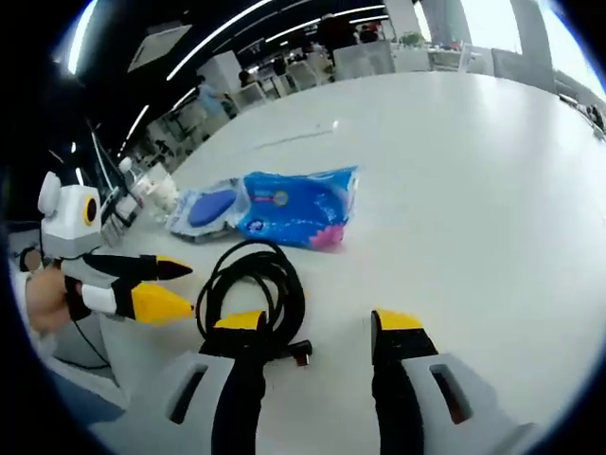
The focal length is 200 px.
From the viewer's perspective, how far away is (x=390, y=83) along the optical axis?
50.4 centimetres

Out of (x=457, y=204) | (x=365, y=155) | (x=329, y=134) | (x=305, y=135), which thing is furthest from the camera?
(x=305, y=135)

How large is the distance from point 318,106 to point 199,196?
1.306 ft

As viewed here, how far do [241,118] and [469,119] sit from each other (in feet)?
3.153

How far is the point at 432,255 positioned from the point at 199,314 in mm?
222

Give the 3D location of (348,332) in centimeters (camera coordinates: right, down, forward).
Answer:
(2.3, 7.5, 11.9)

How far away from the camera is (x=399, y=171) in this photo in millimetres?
208

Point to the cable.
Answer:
(251,284)

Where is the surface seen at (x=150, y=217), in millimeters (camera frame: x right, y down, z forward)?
(-499, -11, 457)

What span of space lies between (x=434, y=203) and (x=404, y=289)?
0.291ft

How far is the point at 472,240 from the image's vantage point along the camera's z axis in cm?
12.4

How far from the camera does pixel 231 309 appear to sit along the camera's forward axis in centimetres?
16.1

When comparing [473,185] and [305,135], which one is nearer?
[473,185]

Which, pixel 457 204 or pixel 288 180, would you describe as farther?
pixel 288 180

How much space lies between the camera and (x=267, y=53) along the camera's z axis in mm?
2423

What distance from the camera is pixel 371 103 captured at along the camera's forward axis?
1.294 feet

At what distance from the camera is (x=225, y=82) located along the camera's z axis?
361.1 cm

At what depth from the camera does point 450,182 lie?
171mm
